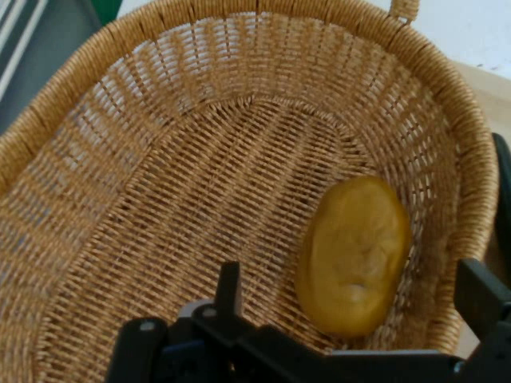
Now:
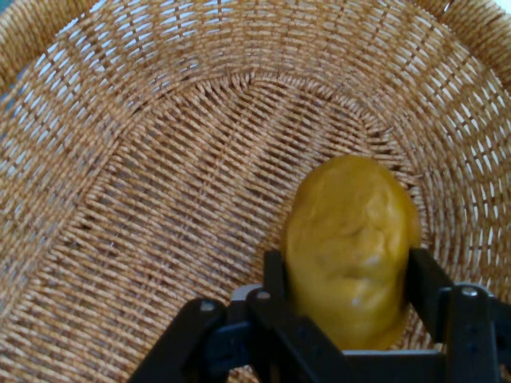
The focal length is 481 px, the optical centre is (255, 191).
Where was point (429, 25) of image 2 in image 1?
[381, 55]
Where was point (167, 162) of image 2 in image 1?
[186, 161]
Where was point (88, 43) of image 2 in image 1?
[130, 75]
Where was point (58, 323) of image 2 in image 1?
[102, 274]
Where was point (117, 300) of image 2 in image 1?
[146, 259]
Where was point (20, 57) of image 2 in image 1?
[83, 84]
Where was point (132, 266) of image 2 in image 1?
[158, 235]
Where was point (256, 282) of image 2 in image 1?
[249, 247]
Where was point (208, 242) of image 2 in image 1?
[214, 219]
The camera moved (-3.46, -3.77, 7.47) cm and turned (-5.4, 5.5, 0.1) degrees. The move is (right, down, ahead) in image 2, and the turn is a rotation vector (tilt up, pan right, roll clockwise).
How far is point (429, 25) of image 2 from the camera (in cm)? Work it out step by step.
Same point in image 1: (381, 55)
Lens distortion: small
Without the rotation = (381, 55) rotated by (5.4, -5.5, -0.1) degrees = (336, 8)
Disparity in x = 336 - 429 = -93 px
Pixels from centre = 336 - 255 = 81 px
Depth = (focal length × move right - pixels from centre × move ahead) / disparity = (481 × (-3.46) - 81 × 7.47) / (-93) = (-1664.26 - 605.07) / (-93) = -2269.33 / (-93) = 24.4 cm
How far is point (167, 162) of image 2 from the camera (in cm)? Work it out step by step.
Same point in image 1: (186, 161)
Lens distortion: small
Without the rotation = (186, 161) rotated by (5.4, -5.5, -0.1) degrees = (137, 114)
Disparity in y = 114 - 162 = -48 px
Pixels from centre = 114 - 191 = -77 px
Depth = (focal length × move down - pixels from centre × move ahead) / disparity = (481 × (-3.77) - (-77) × 7.47) / (-48) = (-1813.37 - (-575.19)) / (-48) = -1238.18 / (-48) = 25.8 cm
